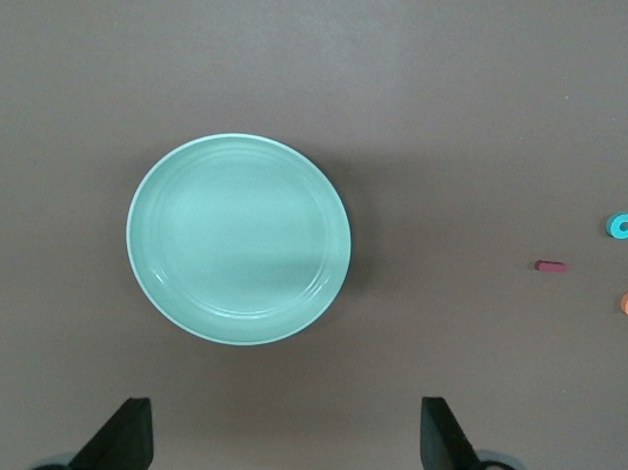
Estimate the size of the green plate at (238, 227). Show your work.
Physical span ≈ 19.7 cm
Opposite edges: (127, 239), (349, 239)
Span in pixels = 349 - 127 = 222 px
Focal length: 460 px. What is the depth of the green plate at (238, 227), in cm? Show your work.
Depth = focal length * physical span / span in pixels = 460 * 19.7 / 222 = 40.8 cm
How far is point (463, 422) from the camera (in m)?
0.495
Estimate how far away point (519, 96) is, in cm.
39.7
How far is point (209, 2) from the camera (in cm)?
37.2
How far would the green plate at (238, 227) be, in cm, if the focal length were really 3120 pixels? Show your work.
Depth = focal length * physical span / span in pixels = 3120 * 19.7 / 222 = 276.9 cm
